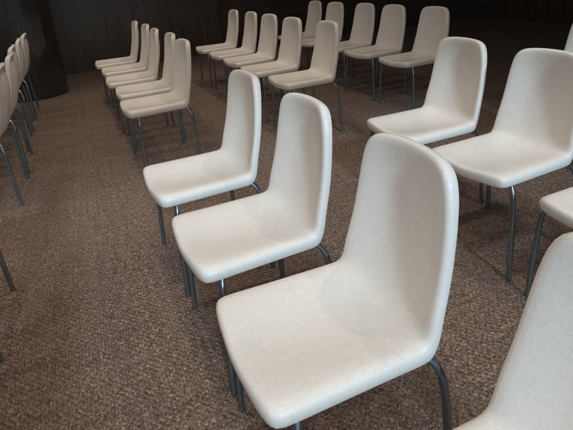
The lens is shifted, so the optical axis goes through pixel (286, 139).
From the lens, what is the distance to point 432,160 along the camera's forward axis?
3.76 ft

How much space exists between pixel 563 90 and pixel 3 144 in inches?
179

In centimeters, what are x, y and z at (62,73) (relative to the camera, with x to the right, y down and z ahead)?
(-296, -87, 650)

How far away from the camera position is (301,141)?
186 cm

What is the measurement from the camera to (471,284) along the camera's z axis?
2.10m

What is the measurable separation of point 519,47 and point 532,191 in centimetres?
488

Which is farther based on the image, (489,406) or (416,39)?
(416,39)

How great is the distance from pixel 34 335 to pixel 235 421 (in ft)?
3.25

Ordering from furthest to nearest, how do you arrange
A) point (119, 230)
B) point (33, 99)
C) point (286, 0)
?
1. point (286, 0)
2. point (33, 99)
3. point (119, 230)

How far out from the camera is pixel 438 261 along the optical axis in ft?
3.72

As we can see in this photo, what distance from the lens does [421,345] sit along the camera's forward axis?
1.15 meters

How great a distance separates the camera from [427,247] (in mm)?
1216

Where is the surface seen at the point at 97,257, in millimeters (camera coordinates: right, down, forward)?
(-985, 614, 2551)

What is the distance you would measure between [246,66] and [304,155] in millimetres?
3032

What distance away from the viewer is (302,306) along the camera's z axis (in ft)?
4.43

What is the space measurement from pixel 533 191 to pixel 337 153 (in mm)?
1358

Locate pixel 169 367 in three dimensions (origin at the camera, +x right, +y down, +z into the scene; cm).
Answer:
(-43, 83, 179)

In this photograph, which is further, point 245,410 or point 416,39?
point 416,39

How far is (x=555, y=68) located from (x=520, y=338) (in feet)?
5.47

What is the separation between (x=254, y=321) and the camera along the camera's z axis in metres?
1.30

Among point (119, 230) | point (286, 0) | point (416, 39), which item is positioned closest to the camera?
point (119, 230)

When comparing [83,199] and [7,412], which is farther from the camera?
[83,199]

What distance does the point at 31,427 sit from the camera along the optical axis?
5.22ft
